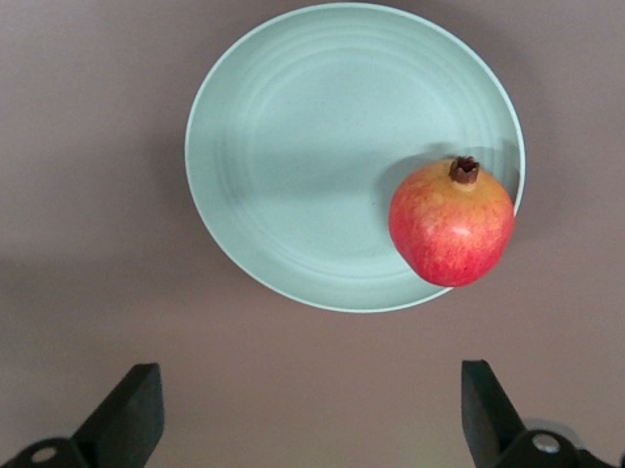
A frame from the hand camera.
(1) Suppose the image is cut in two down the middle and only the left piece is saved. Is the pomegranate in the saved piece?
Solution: no
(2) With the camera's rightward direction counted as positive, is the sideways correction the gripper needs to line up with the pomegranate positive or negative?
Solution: positive
